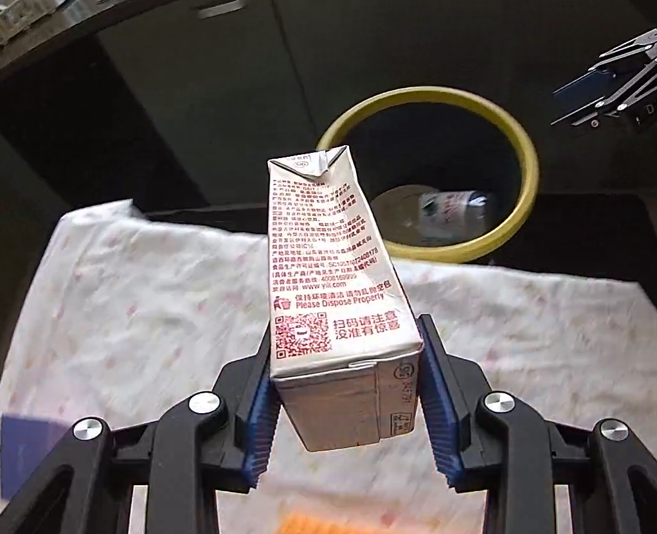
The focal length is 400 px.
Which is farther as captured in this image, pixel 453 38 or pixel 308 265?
pixel 453 38

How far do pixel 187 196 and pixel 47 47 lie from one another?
0.65 meters

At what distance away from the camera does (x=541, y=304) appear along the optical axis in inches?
10.04

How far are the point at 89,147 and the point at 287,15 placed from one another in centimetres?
73.8

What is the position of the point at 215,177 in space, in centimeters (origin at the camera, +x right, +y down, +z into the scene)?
(-32.6, -25.2, 107.9)

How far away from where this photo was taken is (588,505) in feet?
0.18

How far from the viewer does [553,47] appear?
0.59 m

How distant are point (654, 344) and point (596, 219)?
3.184ft

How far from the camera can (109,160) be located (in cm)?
102.7

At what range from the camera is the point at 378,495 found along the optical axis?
0.22 m

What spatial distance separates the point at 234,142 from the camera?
0.94m

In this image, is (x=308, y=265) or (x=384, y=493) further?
(x=384, y=493)

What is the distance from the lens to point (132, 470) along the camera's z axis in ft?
0.22

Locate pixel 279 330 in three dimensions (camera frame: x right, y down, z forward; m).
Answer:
(-0.013, 0.017, 0.103)

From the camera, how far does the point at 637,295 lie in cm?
23.8

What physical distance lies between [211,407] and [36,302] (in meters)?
0.37

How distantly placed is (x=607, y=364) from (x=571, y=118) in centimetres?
17.9

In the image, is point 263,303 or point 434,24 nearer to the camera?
point 263,303

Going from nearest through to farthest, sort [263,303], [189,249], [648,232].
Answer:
1. [263,303]
2. [189,249]
3. [648,232]

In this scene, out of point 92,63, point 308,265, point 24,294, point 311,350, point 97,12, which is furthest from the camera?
point 24,294

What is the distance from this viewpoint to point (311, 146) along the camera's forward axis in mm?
937

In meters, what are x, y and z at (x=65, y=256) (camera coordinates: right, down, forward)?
(-0.274, -0.006, 0.346)

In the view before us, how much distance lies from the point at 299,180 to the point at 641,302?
27.3cm
